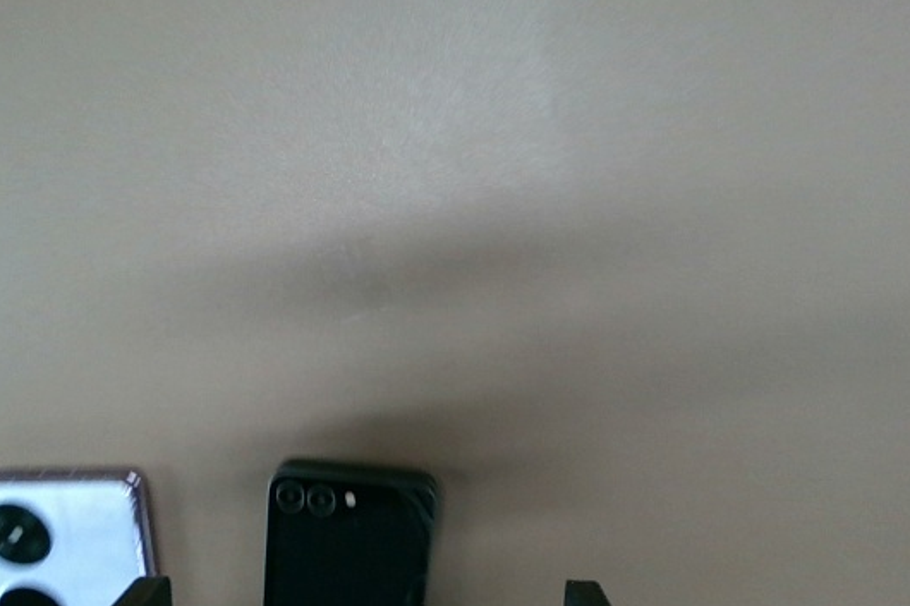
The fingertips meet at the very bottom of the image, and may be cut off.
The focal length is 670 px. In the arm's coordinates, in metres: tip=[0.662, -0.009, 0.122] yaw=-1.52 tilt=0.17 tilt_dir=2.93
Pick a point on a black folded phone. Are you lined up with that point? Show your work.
Black folded phone: pixel (347, 557)
Spot straight below the gripper: (400, 416)
Error right in the image ≈ -0.023 m
Error up in the image ≈ -0.057 m
Image right, in the arm's axes = (cos(yaw), sin(yaw)) = (cos(-1.52), sin(-1.52)) = (0.051, -0.999)
Image up, in the arm's axes = (-sin(yaw), cos(yaw)) = (0.999, 0.051)
Move = error right × image right + error up × image up = -0.023 × (0.051, -0.999) + (-0.057) × (0.999, 0.051) = (-0.058, 0.020) m
Target = tip + move = (0.662, -0.009) + (-0.058, 0.020) = (0.604, 0.011) m
Length of the move = √((-0.058)² + 0.020²) = 0.061 m
Lined up (within 0.02 m)? 0.061 ≥ 0.02, so no
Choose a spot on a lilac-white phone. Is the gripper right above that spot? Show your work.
Lilac-white phone: pixel (62, 557)
Spot straight below the gripper: (400, 416)
Error right in the image ≈ -0.148 m
Error up in the image ≈ -0.058 m
Image right, in the arm's axes = (cos(yaw), sin(yaw)) = (cos(-1.52), sin(-1.52)) = (0.051, -0.999)
Image up, in the arm's axes = (-sin(yaw), cos(yaw)) = (0.999, 0.051)
Move = error right × image right + error up × image up = -0.148 × (0.051, -0.999) + (-0.058) × (0.999, 0.051) = (-0.065, 0.145) m
Target = tip + move = (0.662, -0.009) + (-0.065, 0.145) = (0.597, 0.136) m
Length of the move = √((-0.065)² + 0.145²) = 0.159 m
Lined up (within 0.02 m)? 0.159 ≥ 0.02, so no
